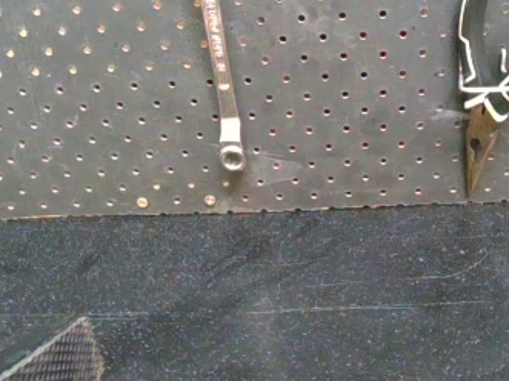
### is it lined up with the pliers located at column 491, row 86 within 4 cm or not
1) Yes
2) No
2

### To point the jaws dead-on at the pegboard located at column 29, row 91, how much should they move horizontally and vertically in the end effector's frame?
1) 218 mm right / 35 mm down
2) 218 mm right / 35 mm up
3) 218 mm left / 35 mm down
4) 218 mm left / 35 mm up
3

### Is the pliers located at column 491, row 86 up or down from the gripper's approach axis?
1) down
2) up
1

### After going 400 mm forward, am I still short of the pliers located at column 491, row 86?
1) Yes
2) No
2

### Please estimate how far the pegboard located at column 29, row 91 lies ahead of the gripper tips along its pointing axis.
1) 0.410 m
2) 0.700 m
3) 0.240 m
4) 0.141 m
3

